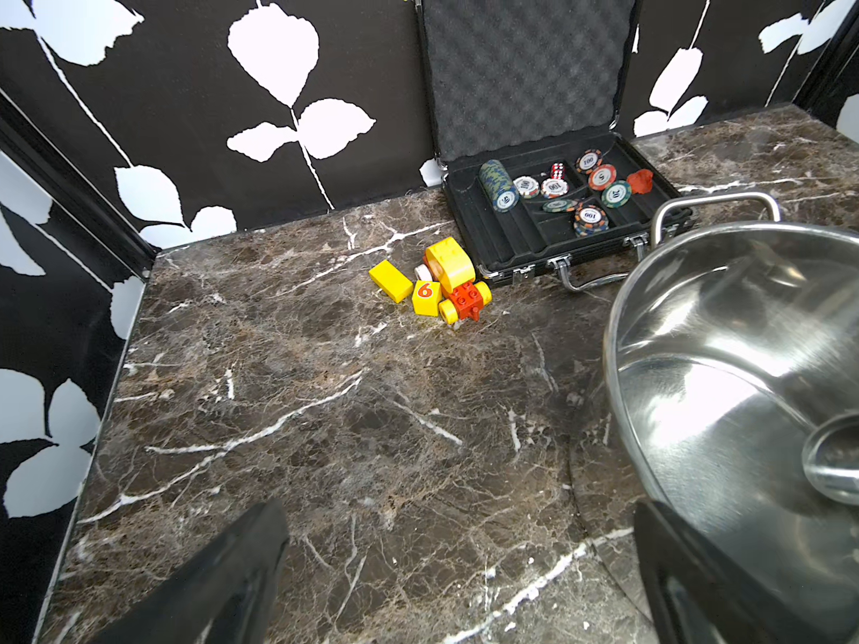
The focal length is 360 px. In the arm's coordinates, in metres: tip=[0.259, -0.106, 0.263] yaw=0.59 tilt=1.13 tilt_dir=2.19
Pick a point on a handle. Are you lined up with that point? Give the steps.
Handle: at (683, 202)
Where the gripper would land, going straight down: (475, 582)
Error right in the picture ≈ 0.170 m
Error up in the picture ≈ 0.214 m
Picture right, in the arm's axes = (cos(yaw), sin(yaw)) = (cos(0.59), sin(0.59)) = (0.831, 0.556)
Picture up, in the arm's axes = (-sin(yaw), cos(yaw)) = (-0.556, 0.831)
Move = error right × picture right + error up × picture up = 0.170 × (0.831, 0.556) + 0.214 × (-0.556, 0.831) = (0.022, 0.272) m
New position = tip + move = (0.259, -0.106) + (0.022, 0.272) = (0.281, 0.166) m
Length of the move = √(0.022² + 0.272²) = 0.273 m
Lined up (within 0.02 m)? 0.273 ≥ 0.02, so no
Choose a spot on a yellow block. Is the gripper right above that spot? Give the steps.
Yellow block: at (386, 276)
Where the gripper would land, going straight down: (475, 582)
Error right in the picture ≈ -0.105 m
Error up in the picture ≈ 0.303 m
Picture right, in the arm's axes = (cos(yaw), sin(yaw)) = (cos(0.59), sin(0.59)) = (0.831, 0.556)
Picture up, in the arm's axes = (-sin(yaw), cos(yaw)) = (-0.556, 0.831)
Move = error right × picture right + error up × picture up = -0.105 × (0.831, 0.556) + 0.303 × (-0.556, 0.831) = (-0.256, 0.193) m
New position = tip + move = (0.259, -0.106) + (-0.256, 0.193) = (0.003, 0.087) m
Length of the move = √((-0.256)² + 0.193²) = 0.321 m
Lined up (within 0.02 m)? 0.321 ≥ 0.02, so no
